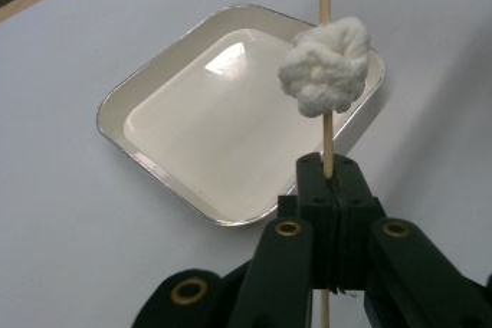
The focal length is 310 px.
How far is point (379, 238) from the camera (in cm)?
6.8
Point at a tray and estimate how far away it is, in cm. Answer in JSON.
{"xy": [202, 118], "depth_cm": 21.0}
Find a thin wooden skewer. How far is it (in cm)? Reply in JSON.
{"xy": [327, 170], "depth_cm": 9.8}
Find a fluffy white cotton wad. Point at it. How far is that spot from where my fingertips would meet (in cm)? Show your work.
Where the fingertips would meet: pixel (320, 179), depth ≈ 11.2 cm
Fluffy white cotton wad: pixel (324, 66), depth ≈ 8.5 cm
Ahead = object depth − fingertip depth = 8.5 − 11.2 = -2.7 cm
Right of the fingertips ≈ -0.1 cm
Down from the fingertips ≈ -3.2 cm
Total distance = √(ahead² + right² + down²) = √((-2.7)² + (-0.1)² + (-3.2)²) = 4.2 cm
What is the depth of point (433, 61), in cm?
21.5
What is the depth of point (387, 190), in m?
0.17
